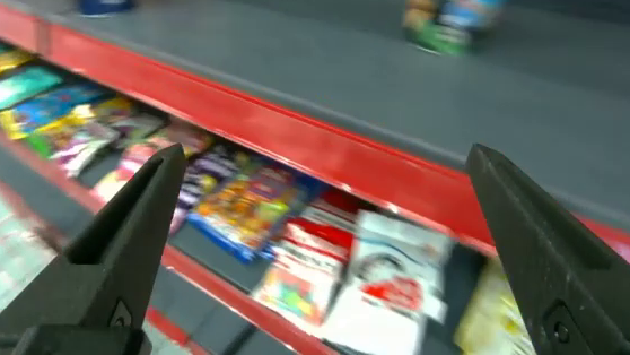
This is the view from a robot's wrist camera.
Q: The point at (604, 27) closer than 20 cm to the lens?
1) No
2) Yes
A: 1) No
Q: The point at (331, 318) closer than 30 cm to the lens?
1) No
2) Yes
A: 1) No
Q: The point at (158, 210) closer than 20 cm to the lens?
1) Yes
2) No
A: 1) Yes
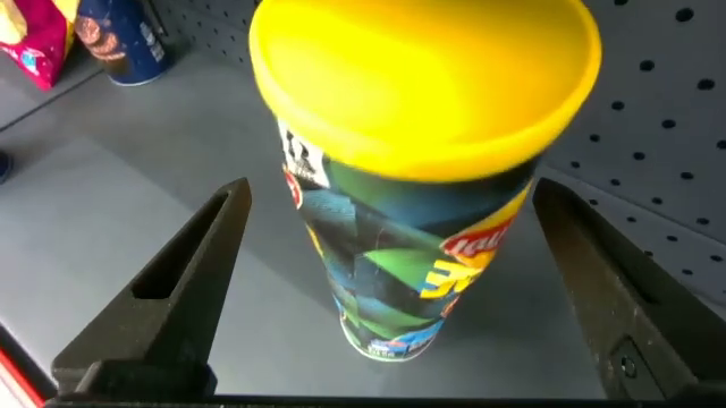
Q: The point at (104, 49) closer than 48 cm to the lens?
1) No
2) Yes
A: 2) Yes
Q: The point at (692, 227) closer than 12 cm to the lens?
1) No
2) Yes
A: 1) No
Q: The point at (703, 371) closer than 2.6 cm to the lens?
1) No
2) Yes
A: 1) No
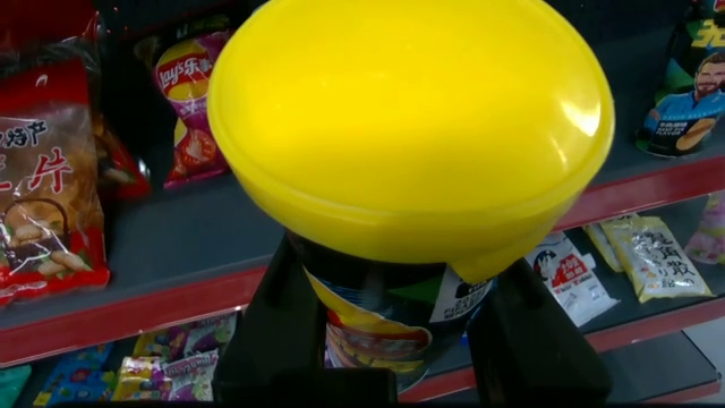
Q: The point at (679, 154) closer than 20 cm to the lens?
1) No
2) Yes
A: 1) No
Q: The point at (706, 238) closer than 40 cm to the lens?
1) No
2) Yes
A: 1) No
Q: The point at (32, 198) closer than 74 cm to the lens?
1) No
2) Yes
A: 2) Yes
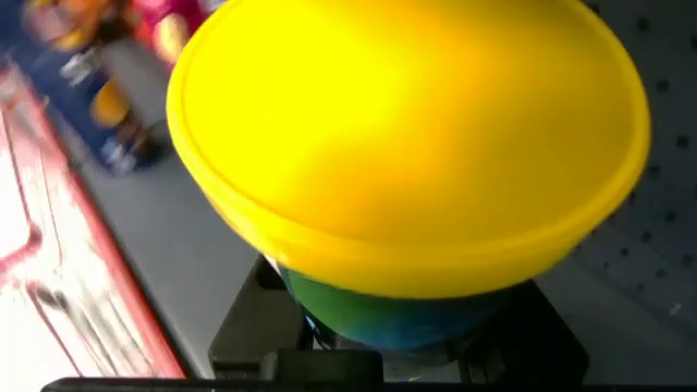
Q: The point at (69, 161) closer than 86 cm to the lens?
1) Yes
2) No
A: 1) Yes
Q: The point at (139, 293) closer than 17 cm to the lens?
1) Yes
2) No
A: 2) No
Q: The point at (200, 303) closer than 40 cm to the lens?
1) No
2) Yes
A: 2) Yes
